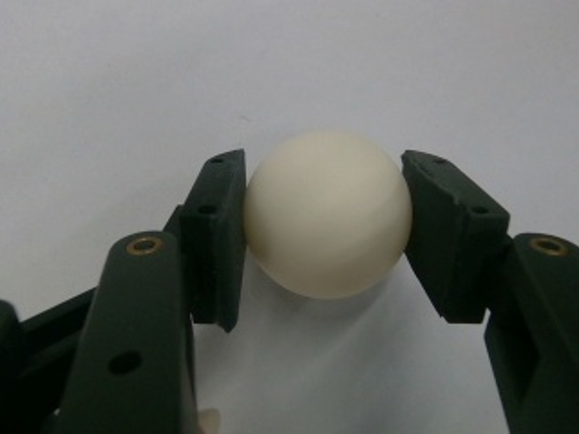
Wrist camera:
What's farther from the viewpoint: pixel <478, 248> or pixel <210, 37>? Checking pixel <478, 248> against pixel <210, 37>, the farther from the camera turns out to be pixel <210, 37>.
Estimate how far from the lens the ball at <328, 214> is. Measure in mm. Roughly is fine. By my estimate, the ball at <328, 214> is 75mm from the camera.
Pixel <17, 333> closer than 100mm to the lens? yep
distance pixel <451, 192> and the ball at <328, 214>
Measure in mm. Roughly is fine. As the crow flies, pixel <451, 192> to the ball at <328, 214> is 28mm.
Which object lies further away from the lens, pixel <558, 141> or pixel <451, 192>? Of the pair pixel <558, 141> and pixel <451, 192>, the one farther out is pixel <558, 141>.
How far into the scene is pixel <292, 47>, counting from the camera in mm? Roughly is fine. The depth of pixel <292, 47> is 145mm.
Find the depth of pixel <279, 416>. Measure in mm. Roughly is fine. The estimated depth of pixel <279, 416> from the camera is 97mm.
Using depth, how far is pixel <279, 416> from pixel <558, 141> in mm? Roughly is fine. The Euclidean distance from pixel <279, 416> to pixel <558, 141> measures 140mm.
